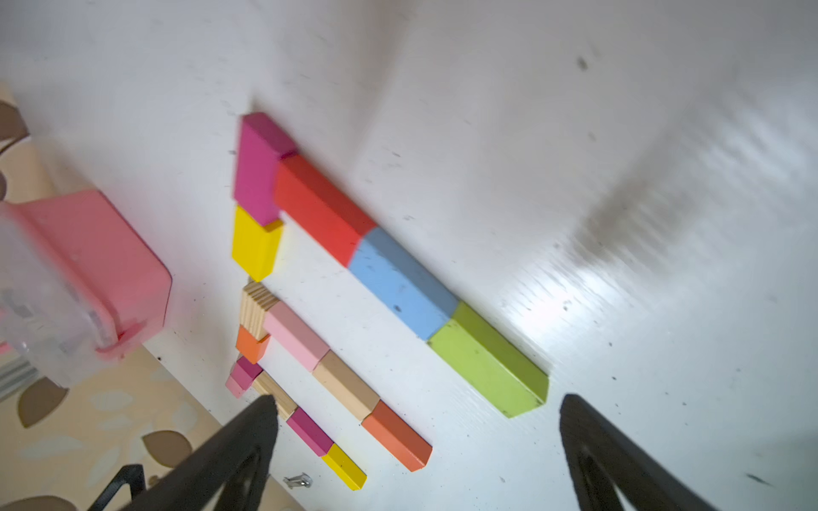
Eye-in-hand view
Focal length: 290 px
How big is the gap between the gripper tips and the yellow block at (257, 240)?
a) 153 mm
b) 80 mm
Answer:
a
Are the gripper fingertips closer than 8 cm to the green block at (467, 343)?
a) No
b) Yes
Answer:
b
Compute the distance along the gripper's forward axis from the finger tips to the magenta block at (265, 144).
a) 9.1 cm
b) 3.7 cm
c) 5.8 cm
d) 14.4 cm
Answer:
a
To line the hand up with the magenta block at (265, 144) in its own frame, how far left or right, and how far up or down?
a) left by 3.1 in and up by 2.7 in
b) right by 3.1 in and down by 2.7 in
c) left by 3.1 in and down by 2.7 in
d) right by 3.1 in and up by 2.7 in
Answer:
a
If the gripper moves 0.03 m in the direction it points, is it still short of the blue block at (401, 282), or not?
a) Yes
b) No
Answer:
a
